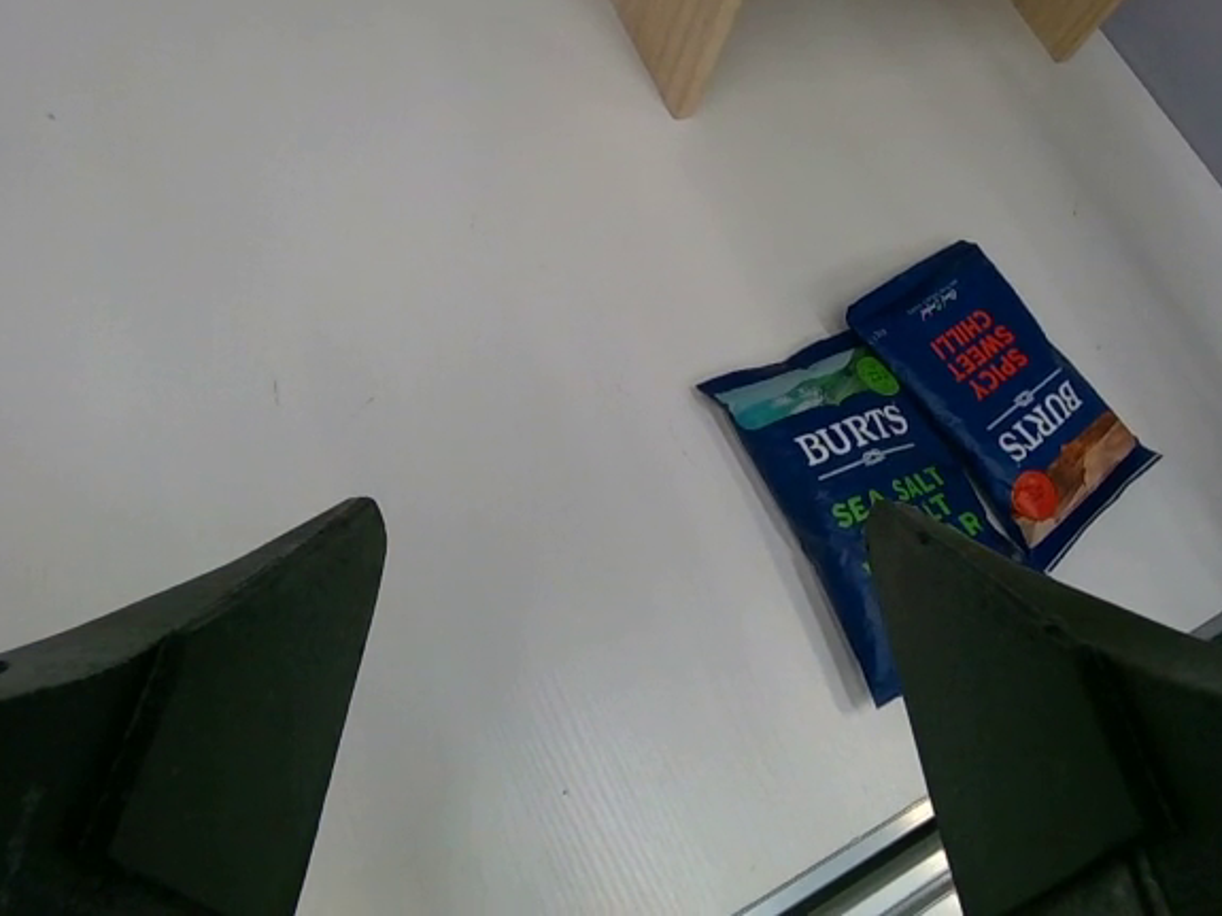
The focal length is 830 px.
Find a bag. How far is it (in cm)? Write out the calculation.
Position in the image: (1050, 453)
Edge pixels: (896, 277), (1098, 513)
Apparent size = √((1098 - 896)² + (513 - 277)²) = 311 px
Physical size ≈ 19.1 cm
Distance from the camera = focal length · physical size / apparent size = 830 · 19.1 / 311 = 51.0 cm
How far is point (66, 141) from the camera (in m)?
0.45
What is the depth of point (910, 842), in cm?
41.0
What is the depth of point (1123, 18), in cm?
79.2
